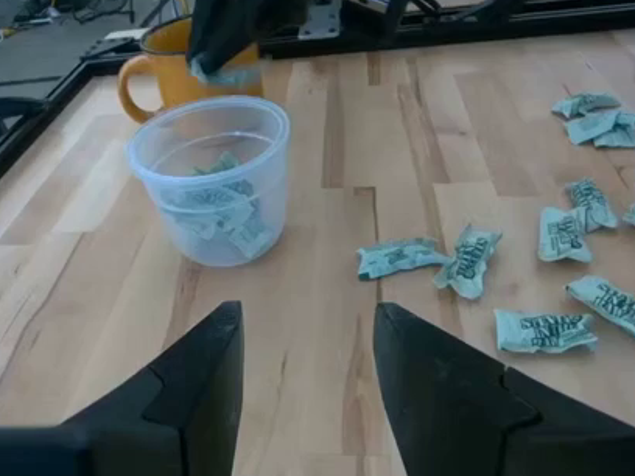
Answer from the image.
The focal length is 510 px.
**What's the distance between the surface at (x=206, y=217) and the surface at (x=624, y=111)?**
34.4 cm

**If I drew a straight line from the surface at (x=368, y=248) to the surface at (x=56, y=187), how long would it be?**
29.7 cm

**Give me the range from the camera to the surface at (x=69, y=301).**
33.1 cm

